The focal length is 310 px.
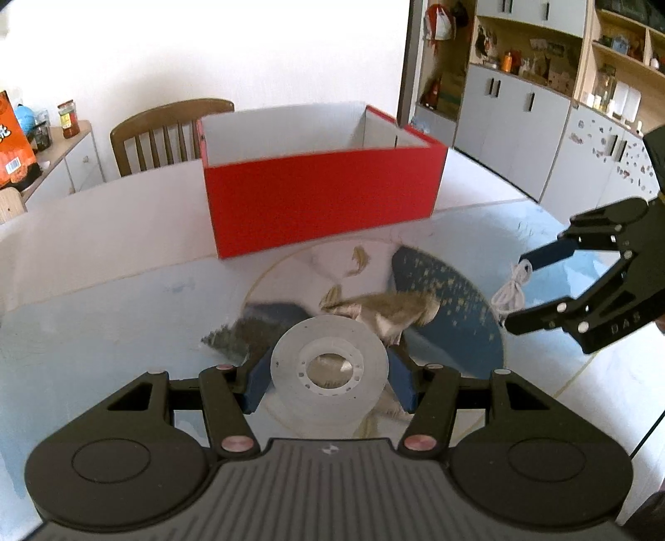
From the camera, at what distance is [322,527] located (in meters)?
0.036

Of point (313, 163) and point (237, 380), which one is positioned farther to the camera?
point (313, 163)

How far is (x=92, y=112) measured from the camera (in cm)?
77.5

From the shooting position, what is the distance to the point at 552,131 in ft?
5.001

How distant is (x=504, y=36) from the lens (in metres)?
1.725

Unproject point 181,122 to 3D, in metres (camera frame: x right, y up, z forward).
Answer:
(-0.525, 0.551, 0.922)

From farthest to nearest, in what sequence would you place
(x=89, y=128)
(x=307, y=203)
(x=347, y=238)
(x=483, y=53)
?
1. (x=483, y=53)
2. (x=89, y=128)
3. (x=347, y=238)
4. (x=307, y=203)

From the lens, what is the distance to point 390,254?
0.350 metres

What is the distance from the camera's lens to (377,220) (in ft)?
1.245

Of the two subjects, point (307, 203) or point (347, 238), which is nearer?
point (307, 203)

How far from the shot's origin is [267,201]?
11.78 inches

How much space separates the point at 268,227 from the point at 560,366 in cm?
33.9

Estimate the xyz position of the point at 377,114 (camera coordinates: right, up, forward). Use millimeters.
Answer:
(78, 262, 451)

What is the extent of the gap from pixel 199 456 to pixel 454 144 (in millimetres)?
2965

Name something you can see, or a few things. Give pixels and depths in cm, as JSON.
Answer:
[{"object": "table", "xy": [103, 291], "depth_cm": 28.1}, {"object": "red box", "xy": [320, 199], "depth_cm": 32.2}]

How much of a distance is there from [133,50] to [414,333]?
3.960 feet

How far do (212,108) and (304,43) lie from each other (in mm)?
428

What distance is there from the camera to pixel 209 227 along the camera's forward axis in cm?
37.2
